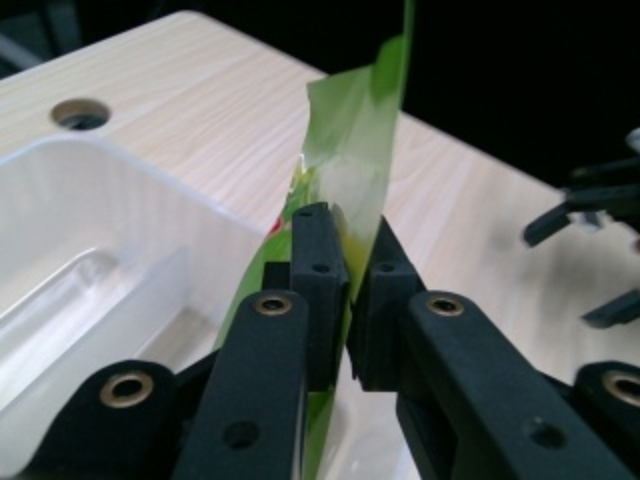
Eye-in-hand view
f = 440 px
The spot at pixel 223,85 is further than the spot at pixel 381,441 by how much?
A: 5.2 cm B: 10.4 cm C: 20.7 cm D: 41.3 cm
C
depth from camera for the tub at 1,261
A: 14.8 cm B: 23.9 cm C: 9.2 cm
B
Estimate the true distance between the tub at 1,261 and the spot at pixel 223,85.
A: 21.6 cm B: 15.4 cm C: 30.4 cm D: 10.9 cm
C
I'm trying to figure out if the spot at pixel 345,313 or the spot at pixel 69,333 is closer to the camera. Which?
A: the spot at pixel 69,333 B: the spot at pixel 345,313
B
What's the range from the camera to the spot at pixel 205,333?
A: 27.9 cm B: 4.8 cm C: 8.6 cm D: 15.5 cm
A
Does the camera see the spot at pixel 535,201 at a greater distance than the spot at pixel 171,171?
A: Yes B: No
A
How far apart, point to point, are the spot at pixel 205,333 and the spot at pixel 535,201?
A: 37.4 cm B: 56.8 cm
A
